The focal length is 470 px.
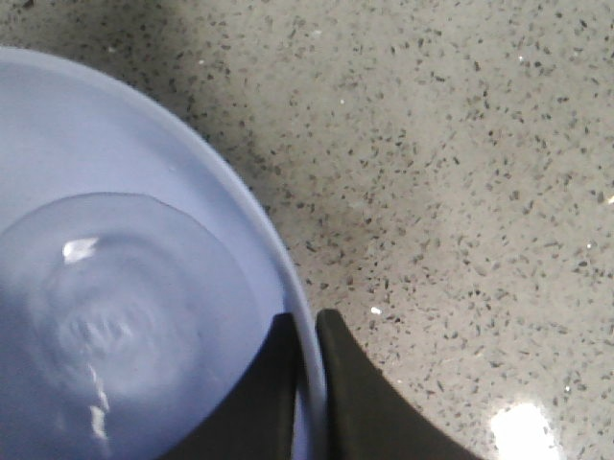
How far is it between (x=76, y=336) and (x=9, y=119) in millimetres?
70

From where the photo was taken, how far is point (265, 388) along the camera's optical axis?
8.0 cm

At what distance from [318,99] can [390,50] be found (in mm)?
30

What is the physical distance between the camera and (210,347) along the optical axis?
0.15m

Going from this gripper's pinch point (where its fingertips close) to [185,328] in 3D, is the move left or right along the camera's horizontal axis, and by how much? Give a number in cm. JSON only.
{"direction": "left", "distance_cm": 4.1}

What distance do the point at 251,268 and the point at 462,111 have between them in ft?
0.29

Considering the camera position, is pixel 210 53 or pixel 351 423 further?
pixel 210 53

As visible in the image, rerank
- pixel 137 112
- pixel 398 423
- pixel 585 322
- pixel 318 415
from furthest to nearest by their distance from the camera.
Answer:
pixel 585 322 > pixel 137 112 > pixel 318 415 > pixel 398 423

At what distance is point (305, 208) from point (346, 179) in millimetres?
18

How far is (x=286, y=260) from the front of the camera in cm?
13.7

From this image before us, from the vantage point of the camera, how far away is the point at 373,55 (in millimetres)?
165

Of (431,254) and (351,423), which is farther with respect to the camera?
(431,254)

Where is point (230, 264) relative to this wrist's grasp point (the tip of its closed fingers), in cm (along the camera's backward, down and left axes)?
(-3.2, -1.7, 2.6)

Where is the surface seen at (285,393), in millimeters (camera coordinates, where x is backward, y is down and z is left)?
(-79, 29, 4)

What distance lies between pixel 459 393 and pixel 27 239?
149mm

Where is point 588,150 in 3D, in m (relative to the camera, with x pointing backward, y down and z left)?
(-0.160, -0.023, -0.094)

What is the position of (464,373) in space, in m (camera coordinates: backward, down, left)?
(-0.159, 0.052, -0.052)

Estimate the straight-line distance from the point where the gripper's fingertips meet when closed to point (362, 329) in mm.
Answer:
47

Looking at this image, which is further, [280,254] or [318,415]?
[280,254]

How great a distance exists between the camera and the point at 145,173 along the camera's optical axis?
14.3 cm

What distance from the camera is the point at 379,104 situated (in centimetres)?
16.4

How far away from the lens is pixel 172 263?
0.15m

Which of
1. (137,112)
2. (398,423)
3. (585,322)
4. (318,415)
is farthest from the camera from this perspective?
(585,322)

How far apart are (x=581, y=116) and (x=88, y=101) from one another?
0.16m

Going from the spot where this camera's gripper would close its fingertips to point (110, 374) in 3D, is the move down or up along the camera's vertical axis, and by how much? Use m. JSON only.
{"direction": "down", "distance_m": 0.018}

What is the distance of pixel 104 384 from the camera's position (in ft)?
0.51

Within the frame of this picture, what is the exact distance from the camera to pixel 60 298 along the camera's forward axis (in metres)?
0.15
